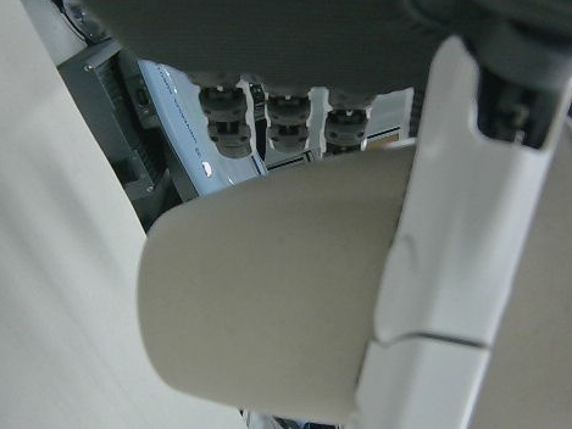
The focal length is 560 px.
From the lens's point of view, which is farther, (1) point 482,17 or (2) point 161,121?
(2) point 161,121

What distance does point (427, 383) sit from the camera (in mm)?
84

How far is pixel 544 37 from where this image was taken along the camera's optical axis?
6.7 cm

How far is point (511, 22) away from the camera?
0.068 metres

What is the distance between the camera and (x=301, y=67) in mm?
91

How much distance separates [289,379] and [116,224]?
275mm

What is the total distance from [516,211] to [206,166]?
45.5cm

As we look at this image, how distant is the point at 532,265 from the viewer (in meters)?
0.097

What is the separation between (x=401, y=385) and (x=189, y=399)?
1.111 ft

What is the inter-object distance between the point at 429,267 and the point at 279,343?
0.043 meters

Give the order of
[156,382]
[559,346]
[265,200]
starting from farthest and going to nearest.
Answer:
[156,382]
[265,200]
[559,346]

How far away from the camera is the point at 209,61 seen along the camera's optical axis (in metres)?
0.092

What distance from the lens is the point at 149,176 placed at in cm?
48.3

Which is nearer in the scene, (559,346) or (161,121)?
(559,346)

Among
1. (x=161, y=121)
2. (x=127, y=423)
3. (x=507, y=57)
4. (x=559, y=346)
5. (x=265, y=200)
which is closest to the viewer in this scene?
(x=507, y=57)

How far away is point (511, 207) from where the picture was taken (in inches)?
2.99

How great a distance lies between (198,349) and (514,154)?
0.260 feet

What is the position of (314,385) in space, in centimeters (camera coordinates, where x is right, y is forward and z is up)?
(0.6, 11.3, -3.5)

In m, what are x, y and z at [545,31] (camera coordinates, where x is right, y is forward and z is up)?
(0.030, 0.066, 0.021)

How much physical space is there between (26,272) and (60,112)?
4.43 inches

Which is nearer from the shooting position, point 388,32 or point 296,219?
point 388,32

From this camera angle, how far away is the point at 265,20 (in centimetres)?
8.2

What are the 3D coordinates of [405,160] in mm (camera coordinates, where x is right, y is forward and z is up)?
(24, 115, 11)
